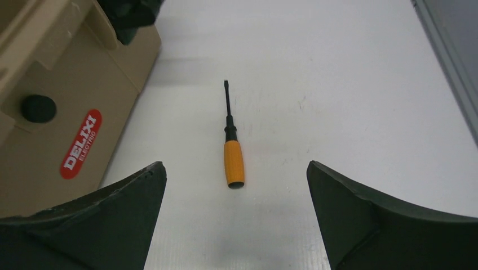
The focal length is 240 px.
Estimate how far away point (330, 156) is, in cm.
28.8
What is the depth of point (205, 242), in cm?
26.0
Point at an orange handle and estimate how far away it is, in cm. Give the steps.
Location: (233, 152)
Edges: (232, 140), (235, 187)
Size in the image = sqrt((235 - 232)^2 + (187 - 140)^2) = 47 px
Real size: about 5.5 cm
Depth = focal length * real size / size in the image = 240 * 5.5 / 47 = 28.1 cm
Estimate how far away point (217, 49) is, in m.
0.382
